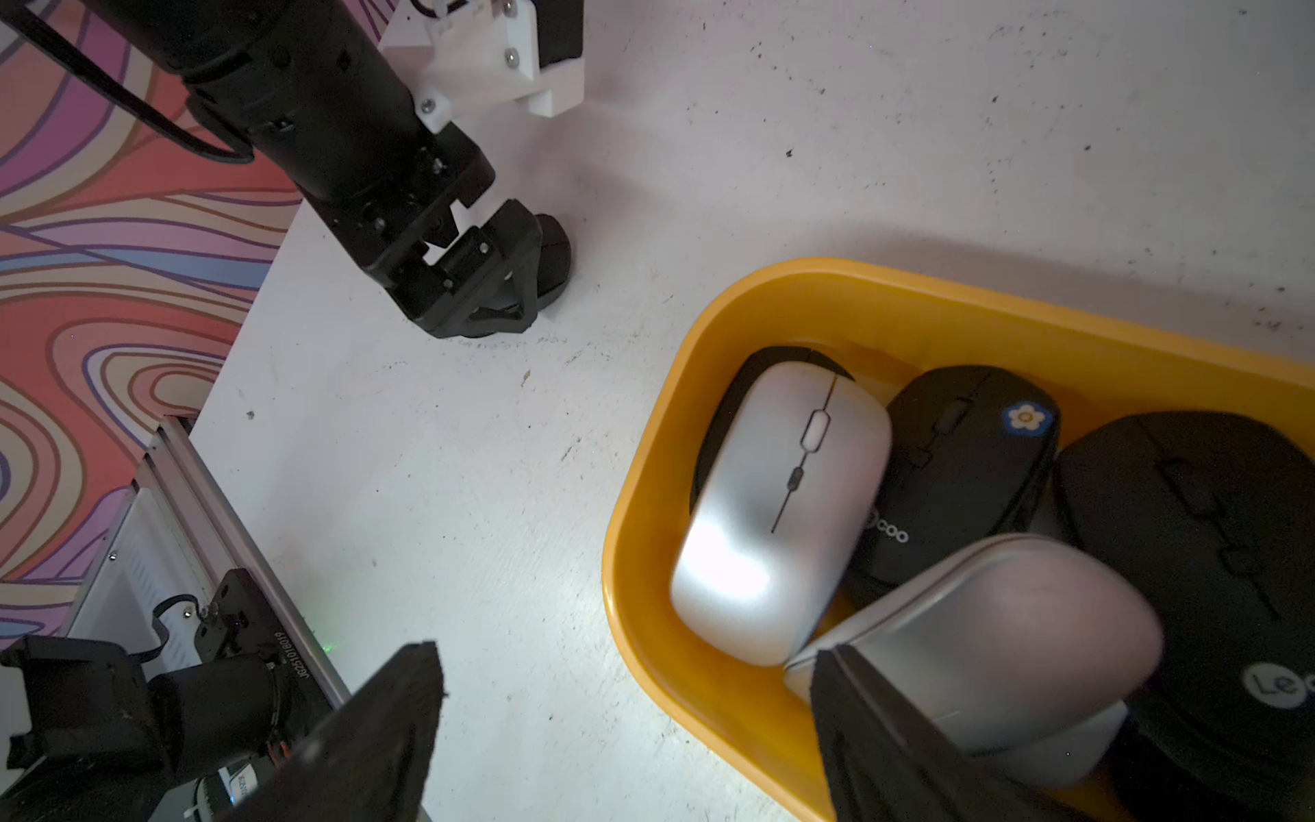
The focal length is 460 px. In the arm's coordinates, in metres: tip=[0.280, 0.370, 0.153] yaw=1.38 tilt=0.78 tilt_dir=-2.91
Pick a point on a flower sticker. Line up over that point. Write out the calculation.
Flower sticker: at (1027, 418)
Where the gripper would land: (726, 609)
Gap right in the image ≈ 0.102 m
Gap up in the image ≈ 0.061 m
Image right, in the arm's axes = (cos(yaw), sin(yaw)) = (cos(1.38), sin(1.38)) = (0.190, 0.982)
Image up, in the arm's axes = (-sin(yaw), cos(yaw)) = (-0.982, 0.190)
Move = gap right × image right + gap up × image up = 0.102 × (0.190, 0.982) + 0.061 × (-0.982, 0.190) = (-0.041, 0.112) m
Goal = tip + move = (0.280, 0.370) + (-0.041, 0.112) = (0.239, 0.482) m
Distance to move = √((-0.041)² + 0.112²) = 0.119 m
Lined up before moving (within 0.02 m)? 0.119 ≥ 0.02, so no
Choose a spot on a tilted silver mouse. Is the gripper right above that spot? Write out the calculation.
Tilted silver mouse: at (996, 641)
Where the gripper would land: (726, 609)
Gap right in the image ≈ 0.080 m
Gap up in the image ≈ -0.002 m
Image right, in the arm's axes = (cos(yaw), sin(yaw)) = (cos(1.38), sin(1.38)) = (0.190, 0.982)
Image up, in the arm's axes = (-sin(yaw), cos(yaw)) = (-0.982, 0.190)
Move = gap right × image right + gap up × image up = 0.080 × (0.190, 0.982) + (-0.002) × (-0.982, 0.190) = (0.017, 0.078) m
Goal = tip + move = (0.280, 0.370) + (0.017, 0.078) = (0.297, 0.448) m
Distance to move = √(0.017² + 0.078²) = 0.080 m
Lined up (within 0.02 m)? 0.080 ≥ 0.02, so no
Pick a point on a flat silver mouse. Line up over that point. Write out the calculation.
Flat silver mouse: at (775, 512)
Where the gripper would land: (726, 609)
Gap right in the image ≈ 0.020 m
Gap up in the image ≈ 0.032 m
Image right, in the arm's axes = (cos(yaw), sin(yaw)) = (cos(1.38), sin(1.38)) = (0.190, 0.982)
Image up, in the arm's axes = (-sin(yaw), cos(yaw)) = (-0.982, 0.190)
Move = gap right × image right + gap up × image up = 0.020 × (0.190, 0.982) + 0.032 × (-0.982, 0.190) = (-0.028, 0.026) m
Goal = tip + move = (0.280, 0.370) + (-0.028, 0.026) = (0.252, 0.396) m
Distance to move = √((-0.028)² + 0.026²) = 0.038 m
Lined up before moving (within 0.02 m)? 0.038 ≥ 0.02, so no
